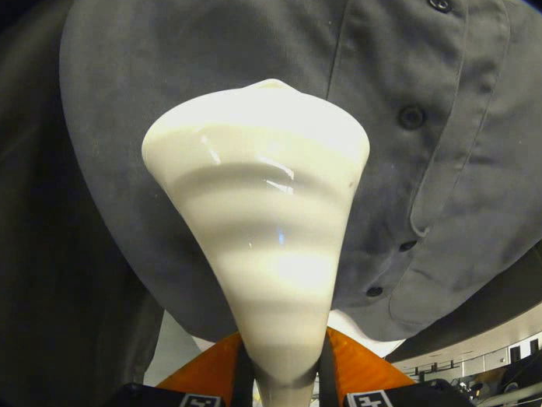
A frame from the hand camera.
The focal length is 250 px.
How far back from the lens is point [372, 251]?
About 195 millimeters.

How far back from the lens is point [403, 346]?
About 391 millimeters.

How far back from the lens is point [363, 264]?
About 204 millimeters.

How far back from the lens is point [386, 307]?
About 251 millimeters.

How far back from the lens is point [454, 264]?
About 202 millimeters.

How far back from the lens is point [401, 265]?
About 206 millimeters.

